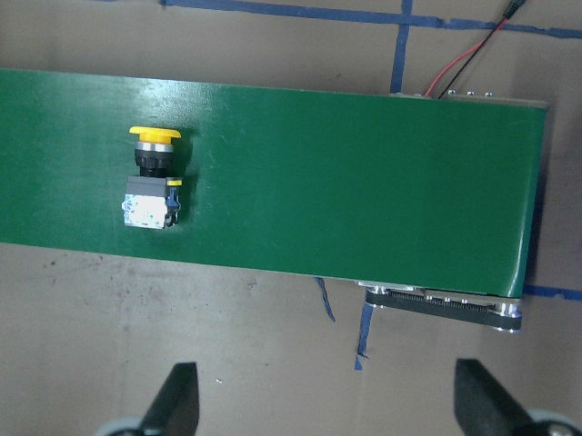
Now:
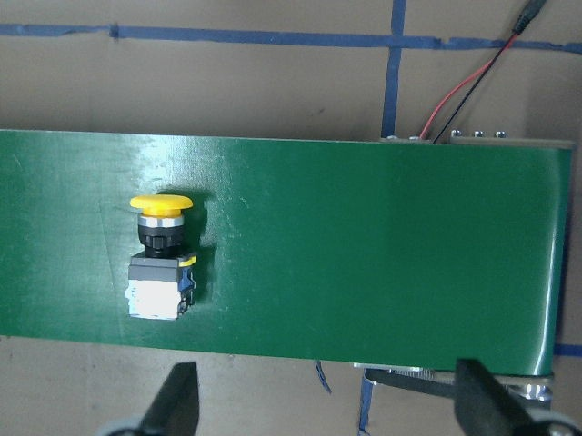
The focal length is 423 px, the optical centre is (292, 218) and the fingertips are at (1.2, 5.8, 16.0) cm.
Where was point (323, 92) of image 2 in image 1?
[340, 59]
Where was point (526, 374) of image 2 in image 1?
[501, 295]
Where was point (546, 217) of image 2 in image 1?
[523, 163]
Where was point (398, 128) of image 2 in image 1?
[404, 92]
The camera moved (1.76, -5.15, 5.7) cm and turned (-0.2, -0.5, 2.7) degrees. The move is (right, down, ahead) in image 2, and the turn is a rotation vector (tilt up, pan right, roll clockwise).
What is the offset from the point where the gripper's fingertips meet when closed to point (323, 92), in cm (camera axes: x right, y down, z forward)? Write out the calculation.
In image 1: (340, 59)
Lens distortion: small
With the camera's turn undone = (340, 59) rotated by (0.2, 0.5, -2.7) degrees = (336, 55)
Parallax in y = 55 - 92 = -37 px
Pixels from centre = 55 - 218 = -163 px
Depth = (focal length * move down - pixels from centre * move ahead) / parallax = (423 * (-5.15) - (-163) * 5.7) / (-37) = (-2178.45 - (-929.1)) / (-37) = -1249.35 / (-37) = 33.8 cm
Right of the camera = (x - centre x) * depth / focal length = (323 - 292) * 33.8 / 423 = 2.5 cm
Down from the camera = (y - centre y) * depth / focal length = (92 - 218) * 33.8 / 423 = -10.1 cm
Offset = (right, down, depth) - fingertips = (2.5, -10.1, 33.8) - (1.2, 5.8, 16.0) = (1.3, -15.9, 17.8) cm
Between the fingers? no
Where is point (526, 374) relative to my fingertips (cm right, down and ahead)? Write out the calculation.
In image 1: (501, 295)
Lens distortion: small
With the camera's turn undone = (501, 295) rotated by (0.2, 0.5, -2.7) degrees = (509, 284)
Parallax in y = 284 - 374 = -90 px
Pixels from centre = 284 - 218 = 66 px
Depth = (focal length * move down - pixels from centre * move ahead) / parallax = (423 * (-5.15) - 66 * 5.7) / (-90) = (-2178.45 - 376.2) / (-90) = -2554.65 / (-90) = 28.4 cm
Right of the camera ~ 15.8 cm
Down from the camera ~ 10.6 cm
Offset = (right, down, depth) - fingertips = (15.8, 10.6, 28.4) - (1.2, 5.8, 16.0) = (14.6, 4.8, 12.4) cm
Between the fingers? no
